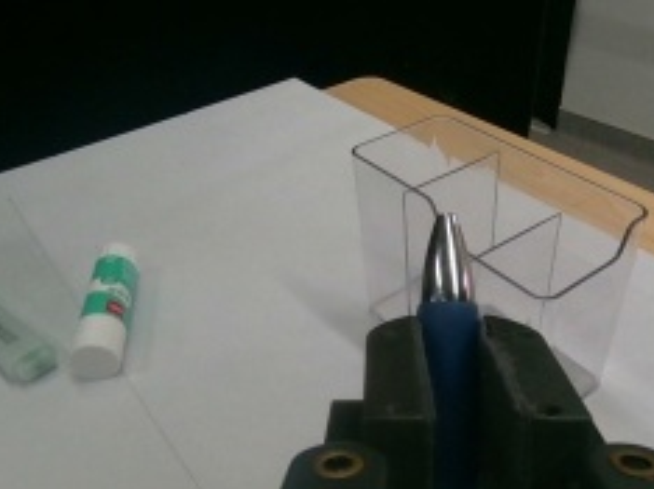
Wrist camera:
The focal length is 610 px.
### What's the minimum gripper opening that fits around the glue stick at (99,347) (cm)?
To grasp the glue stick at (99,347), the gripper must open about 2.3 centimeters.

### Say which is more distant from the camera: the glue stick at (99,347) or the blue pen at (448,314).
Of the glue stick at (99,347) and the blue pen at (448,314), the more remote from the camera is the glue stick.

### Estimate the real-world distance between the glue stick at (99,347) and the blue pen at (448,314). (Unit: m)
The glue stick at (99,347) and the blue pen at (448,314) sit about 0.264 meters from each other.

